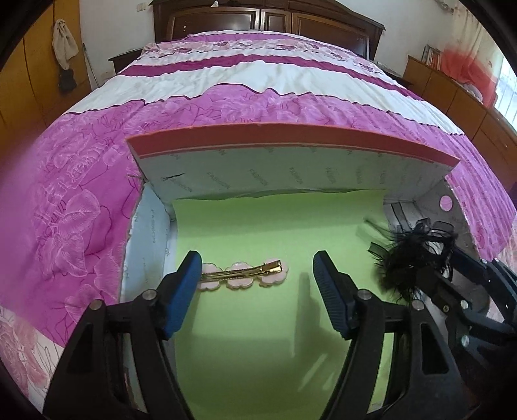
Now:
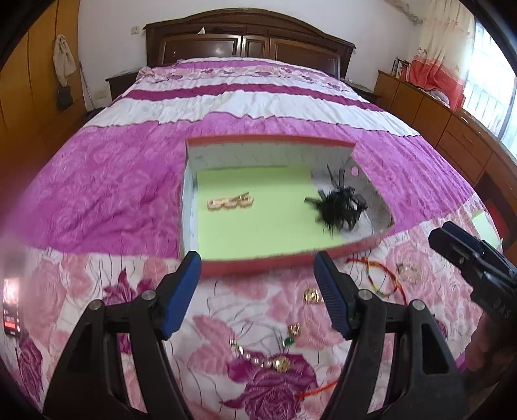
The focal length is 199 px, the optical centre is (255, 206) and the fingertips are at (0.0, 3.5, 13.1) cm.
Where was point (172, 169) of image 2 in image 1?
[136, 188]
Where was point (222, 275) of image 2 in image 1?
out of view
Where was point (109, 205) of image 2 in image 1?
[48, 254]
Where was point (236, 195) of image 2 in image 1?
[254, 264]
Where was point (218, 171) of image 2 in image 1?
[218, 201]
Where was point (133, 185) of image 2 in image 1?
[76, 220]
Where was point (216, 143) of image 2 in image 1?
[204, 149]
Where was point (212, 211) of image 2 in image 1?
[204, 291]
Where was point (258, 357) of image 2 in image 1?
out of view
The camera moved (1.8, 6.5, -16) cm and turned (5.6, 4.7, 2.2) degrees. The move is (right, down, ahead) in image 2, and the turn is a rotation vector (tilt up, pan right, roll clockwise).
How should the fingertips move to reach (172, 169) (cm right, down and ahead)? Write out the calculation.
Same point in image 1: (136, 188)
Lens distortion: noticeable, but triangulation still works here
Corrected for the turn = (136, 188) rotated by (-5.6, -4.7, -2.2) degrees = (113, 212)
Shift in x = 113 - 172 = -59 px
Pixels from centre = 113 - 255 = -142 px
Depth = (focal length * move right - pixels from centre * move ahead) / shift = (199 * 1.8 - (-142) * (-16)) / (-59) = (358.2 - 2272) / (-59) = -1913.8 / (-59) = 32.4 cm
Right of the camera ≈ -14.6 cm
Down from the camera ≈ -6.6 cm
From the fingertips = (right, down, depth) - fingertips = (-14.6, -6.6, 32.4) - (0.0, 3.5, 13.1) = (-14.6, -10.1, 19.3) cm
Is that point where the fingertips would close? no
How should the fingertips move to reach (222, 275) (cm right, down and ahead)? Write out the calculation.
Same point in image 1: out of view, so can't triangulate
Estimated depth ≈ 20.5 cm
Right of the camera ≈ -3.6 cm
Down from the camera ≈ 7.5 cm
From the fingertips = (right, down, depth) - fingertips = (-3.6, 7.5, 20.5) - (0.0, 3.5, 13.1) = (-3.6, 4.0, 7.4) cm
Is that point where the fingertips would close? no
